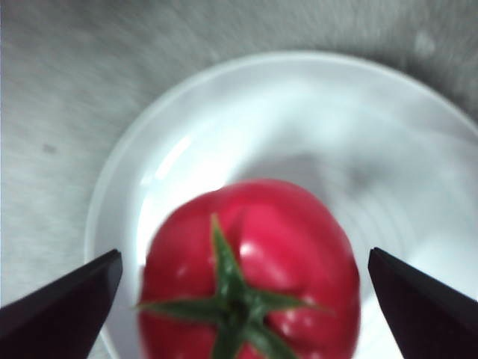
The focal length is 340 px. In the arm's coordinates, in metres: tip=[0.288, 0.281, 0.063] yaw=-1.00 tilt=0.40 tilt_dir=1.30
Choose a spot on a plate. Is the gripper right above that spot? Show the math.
Plate: pixel (340, 126)
Spot straight below the gripper: (247, 259)
Offset right in the image ≈ 0.031 m
Offset up in the image ≈ 0.050 m
Image right, in the arm's axes = (cos(yaw), sin(yaw)) = (cos(-1.00), sin(-1.00)) = (0.540, -0.841)
Image up, in the arm's axes = (-sin(yaw), cos(yaw)) = (0.841, 0.540)
Move = offset right × image right + offset up × image up = 0.031 × (0.540, -0.841) + 0.050 × (0.841, 0.540) = (0.059, 0.001) m
New position = tip + move = (0.288, 0.281) + (0.059, 0.001) = (0.347, 0.282) m
Distance to move = √(0.059² + 0.001²) = 0.059 m
Lined up (within 0.02 m)? 0.059 ≥ 0.02, so no
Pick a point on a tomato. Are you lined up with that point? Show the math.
Tomato: pixel (251, 274)
Spot straight below the gripper: (247, 259)
Offset right in the image ≈ 0.009 m
Offset up in the image ≈ 0.005 m (measured parallel to the ground, though from here the point appears below the landing spot)
Image right, in the arm's axes = (cos(yaw), sin(yaw)) = (cos(-1.00), sin(-1.00)) = (0.540, -0.841)
Image up, in the arm's axes = (-sin(yaw), cos(yaw)) = (0.841, 0.540)
Move = offset right × image right + offset up × image up = 0.009 × (0.540, -0.841) + 0.005 × (0.841, 0.540) = (0.009, -0.005) m
New position = tip + move = (0.288, 0.281) + (0.009, -0.005) = (0.297, 0.276) m
Distance to move = √(0.009² + (-0.005)²) = 0.010 m
Lined up (within 0.02 m)? 0.010 < 0.02, so yes
